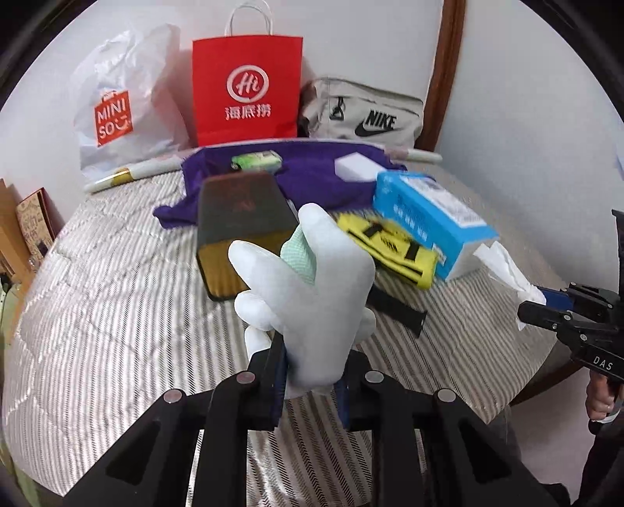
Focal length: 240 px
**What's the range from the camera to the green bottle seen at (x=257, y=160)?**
It's roughly 13.4 in from the lens.

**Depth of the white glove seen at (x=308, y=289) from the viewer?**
Looks like 3.5 in.

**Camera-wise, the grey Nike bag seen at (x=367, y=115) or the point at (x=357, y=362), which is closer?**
The point at (x=357, y=362) sits closer.

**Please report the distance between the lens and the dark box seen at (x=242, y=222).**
About 6.5 in.

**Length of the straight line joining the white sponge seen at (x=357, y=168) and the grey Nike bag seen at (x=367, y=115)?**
9.7 in

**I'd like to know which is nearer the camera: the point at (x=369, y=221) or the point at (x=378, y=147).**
The point at (x=369, y=221), I think.

